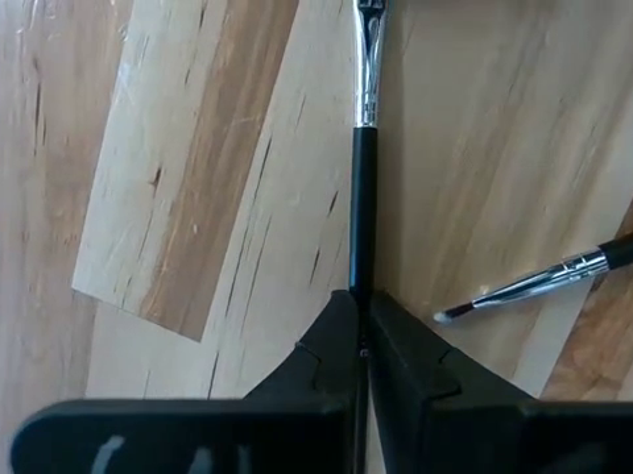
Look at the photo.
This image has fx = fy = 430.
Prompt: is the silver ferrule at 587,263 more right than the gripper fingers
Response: yes

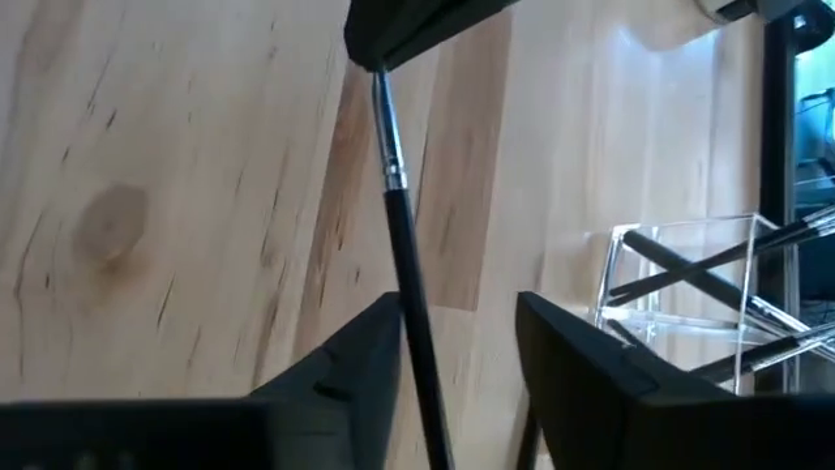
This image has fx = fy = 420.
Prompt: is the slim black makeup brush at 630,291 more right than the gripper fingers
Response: yes

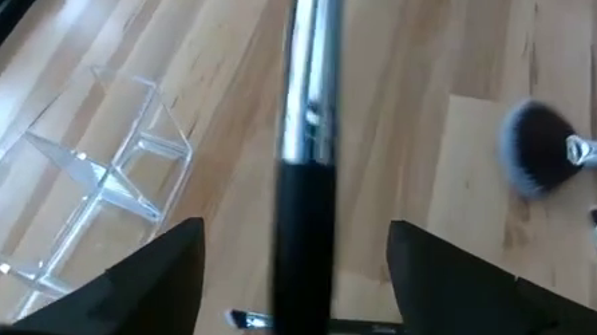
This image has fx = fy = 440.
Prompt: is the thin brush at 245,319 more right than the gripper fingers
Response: no

